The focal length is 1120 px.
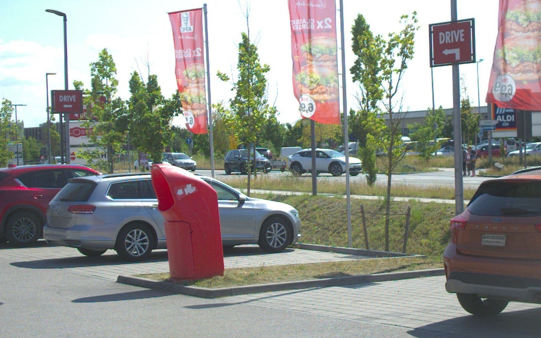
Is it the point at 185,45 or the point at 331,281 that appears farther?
the point at 185,45

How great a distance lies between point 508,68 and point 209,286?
1150 cm

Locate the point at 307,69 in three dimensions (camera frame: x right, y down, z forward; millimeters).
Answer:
(964, -2602, 29332)

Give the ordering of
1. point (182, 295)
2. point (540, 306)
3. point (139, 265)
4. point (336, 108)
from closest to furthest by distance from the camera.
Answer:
point (540, 306) → point (182, 295) → point (139, 265) → point (336, 108)

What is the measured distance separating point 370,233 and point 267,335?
817 inches

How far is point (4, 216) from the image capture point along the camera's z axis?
72.8 feet

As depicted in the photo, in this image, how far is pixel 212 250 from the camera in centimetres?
1410

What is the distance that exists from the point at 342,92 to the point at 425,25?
4397 mm

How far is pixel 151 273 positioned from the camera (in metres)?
16.7

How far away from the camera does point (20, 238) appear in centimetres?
2228

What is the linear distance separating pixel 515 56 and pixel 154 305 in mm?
13024

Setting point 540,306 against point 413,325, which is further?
point 413,325

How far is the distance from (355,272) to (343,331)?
5024mm

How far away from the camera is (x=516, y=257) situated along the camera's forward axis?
10109 millimetres

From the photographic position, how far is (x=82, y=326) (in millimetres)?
11045

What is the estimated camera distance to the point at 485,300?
10.9m

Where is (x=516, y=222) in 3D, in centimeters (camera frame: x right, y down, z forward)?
(221, 48, 1010)

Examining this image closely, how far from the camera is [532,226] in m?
9.98

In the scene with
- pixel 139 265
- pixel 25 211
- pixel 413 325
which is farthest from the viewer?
pixel 25 211

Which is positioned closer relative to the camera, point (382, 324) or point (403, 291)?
point (382, 324)

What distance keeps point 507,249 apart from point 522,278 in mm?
302

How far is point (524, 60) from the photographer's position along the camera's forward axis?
22998 millimetres

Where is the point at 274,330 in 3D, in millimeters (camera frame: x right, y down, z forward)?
(43, 1522, 10626)
